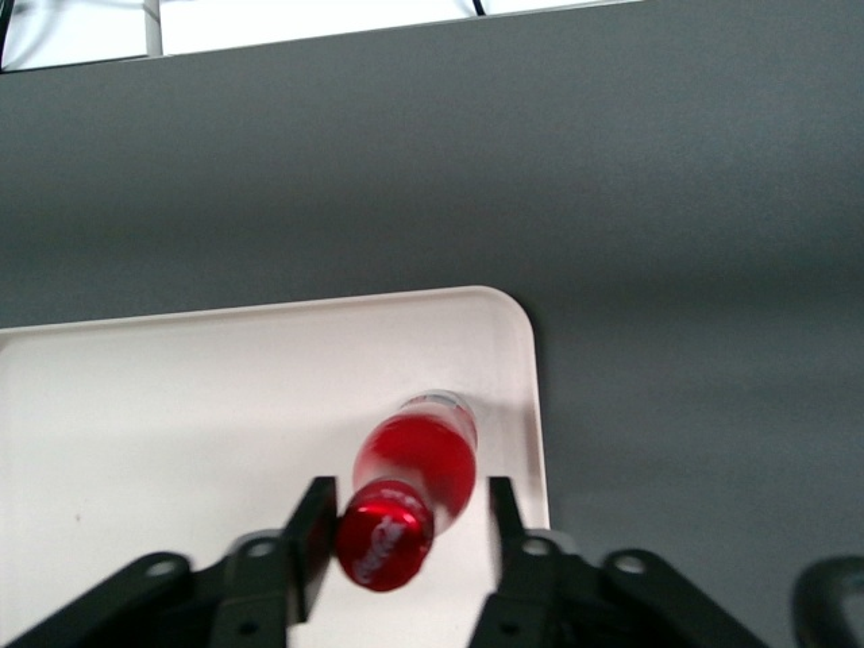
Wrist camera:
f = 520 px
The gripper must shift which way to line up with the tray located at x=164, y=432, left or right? left
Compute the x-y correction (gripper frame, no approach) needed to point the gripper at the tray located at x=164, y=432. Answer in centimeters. left: 17.2cm, down: 4.1cm
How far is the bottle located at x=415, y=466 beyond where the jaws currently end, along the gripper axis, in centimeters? 2.8cm
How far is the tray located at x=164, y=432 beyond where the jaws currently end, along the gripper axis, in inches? 7.1in
